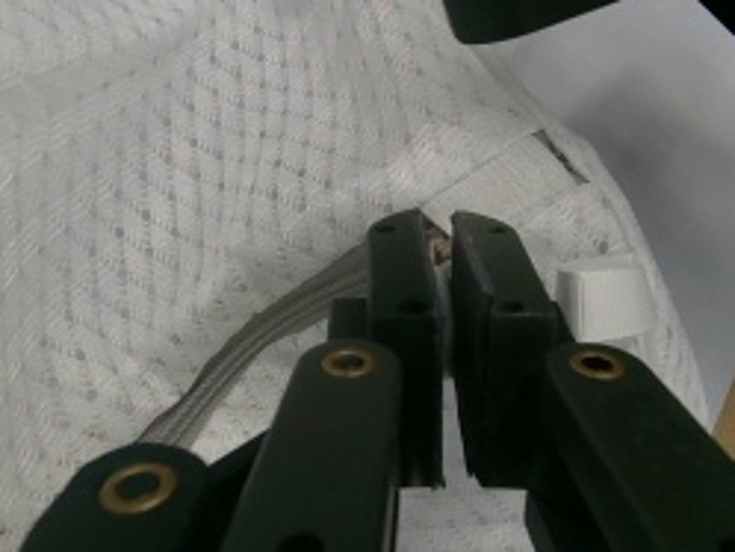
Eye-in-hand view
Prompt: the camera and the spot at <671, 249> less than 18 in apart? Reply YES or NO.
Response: YES

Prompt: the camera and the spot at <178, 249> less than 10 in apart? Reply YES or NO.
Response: YES

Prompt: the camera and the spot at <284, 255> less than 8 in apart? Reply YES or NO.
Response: YES

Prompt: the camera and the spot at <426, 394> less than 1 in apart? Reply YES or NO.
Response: NO

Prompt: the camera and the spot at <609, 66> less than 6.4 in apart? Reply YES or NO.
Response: NO

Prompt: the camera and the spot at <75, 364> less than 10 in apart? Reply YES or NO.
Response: YES

